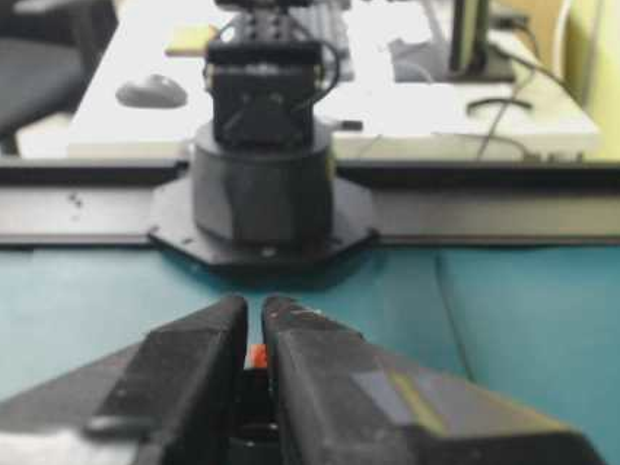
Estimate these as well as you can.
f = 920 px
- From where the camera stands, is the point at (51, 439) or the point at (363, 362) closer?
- The point at (51, 439).
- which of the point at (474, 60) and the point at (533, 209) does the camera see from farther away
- The point at (474, 60).
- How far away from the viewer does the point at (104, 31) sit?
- 212.9 centimeters.
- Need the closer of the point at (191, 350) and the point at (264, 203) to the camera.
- The point at (191, 350).
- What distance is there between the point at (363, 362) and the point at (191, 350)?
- 1.8 centimeters.
